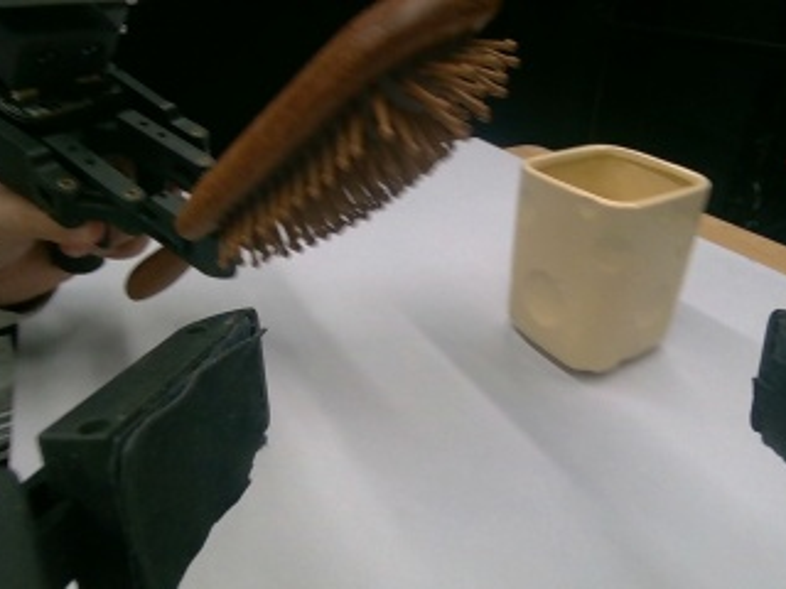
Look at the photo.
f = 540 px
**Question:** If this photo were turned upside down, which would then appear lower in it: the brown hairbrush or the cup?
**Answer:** The brown hairbrush

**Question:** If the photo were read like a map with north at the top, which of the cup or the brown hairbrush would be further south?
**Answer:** The cup

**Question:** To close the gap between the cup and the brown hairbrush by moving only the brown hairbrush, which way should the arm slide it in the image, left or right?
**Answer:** Right

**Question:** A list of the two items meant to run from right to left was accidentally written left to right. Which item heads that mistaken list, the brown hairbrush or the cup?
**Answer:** The brown hairbrush

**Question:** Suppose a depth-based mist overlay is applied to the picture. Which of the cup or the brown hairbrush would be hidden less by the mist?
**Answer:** The brown hairbrush

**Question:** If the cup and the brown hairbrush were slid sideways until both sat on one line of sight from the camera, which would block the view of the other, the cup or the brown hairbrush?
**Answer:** The brown hairbrush

